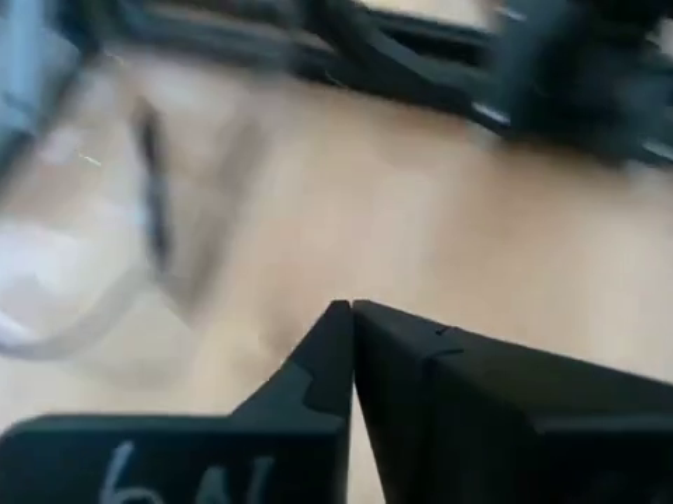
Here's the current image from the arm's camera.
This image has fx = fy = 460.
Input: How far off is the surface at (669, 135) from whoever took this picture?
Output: ~0.309 m.
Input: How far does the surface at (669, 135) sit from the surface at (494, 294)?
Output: ~0.164 m.
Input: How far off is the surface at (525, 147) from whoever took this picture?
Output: ~0.326 m.
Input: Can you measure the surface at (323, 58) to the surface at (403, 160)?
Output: ~0.100 m.
